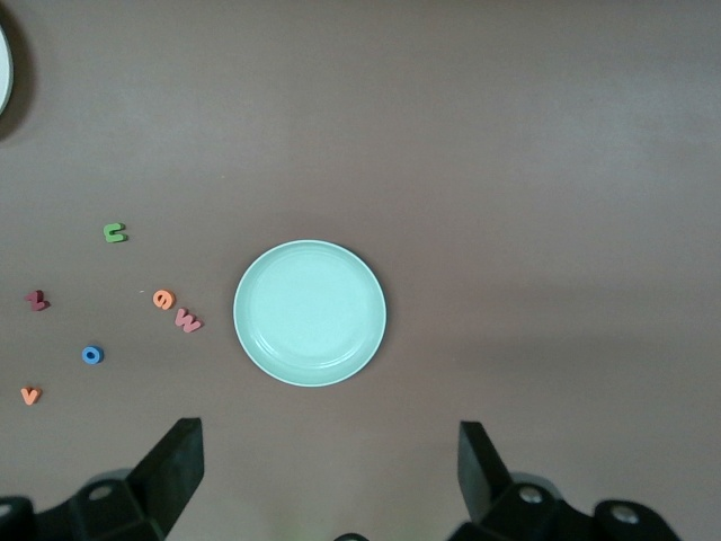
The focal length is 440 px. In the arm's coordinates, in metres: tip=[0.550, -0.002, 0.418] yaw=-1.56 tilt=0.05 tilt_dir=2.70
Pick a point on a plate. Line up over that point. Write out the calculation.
Plate: pixel (309, 307)
Where the gripper would land: (359, 267)
Offset right in the image ≈ -0.068 m
Offset up in the image ≈ -0.056 m
Image right, in the arm's axes = (cos(yaw), sin(yaw)) = (cos(-1.56), sin(-1.56)) = (0.011, -1.000)
Image up, in the arm's axes = (-sin(yaw), cos(yaw)) = (1.000, 0.011)
Move = offset right · image right + offset up · image up = -0.068 · (0.011, -1.000) + (-0.056) · (1.000, 0.011) = (-0.057, 0.067) m
Goal = tip + move = (0.550, -0.002) + (-0.057, 0.067) = (0.493, 0.065) m
Distance to move = √((-0.057)² + 0.067²) = 0.088 m
Lined up before the move (within 0.02 m)? 0.088 ≥ 0.02, so no
